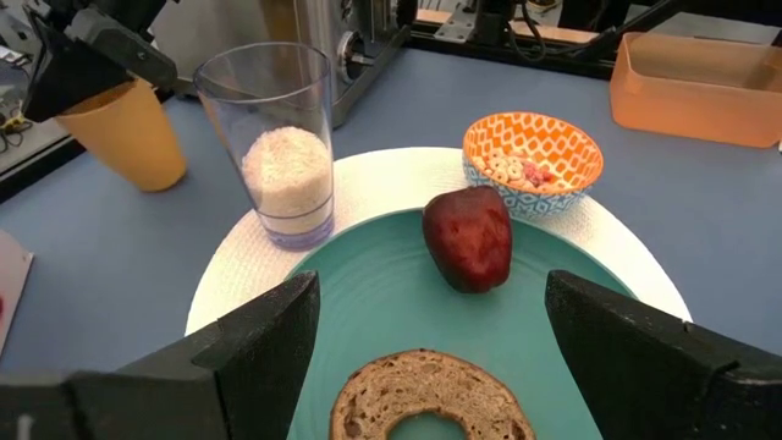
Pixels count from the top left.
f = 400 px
Is the gripper lined up with the dark red fruit at column 471, row 238 to within 0.03 m?
=> no
Is the orange cup at column 122, row 135 left or right of the robot hand? Answer in a sentence.
=> That's left.
From the wrist camera's point of view, how high or low is the bagel at column 427, row 397 relative to the gripper's aim? Tell me briefly.
=> A correction of 0.114 m down.
If the end effector travels 0.2 m straight along where it's pointed, does it stop short of the bagel at column 427, row 397?
=> no
how far up or down should you move the gripper, in its own frame, to line up on the orange cup at column 122, row 135? Answer in a sentence.
=> I'd say 0.015 m up.
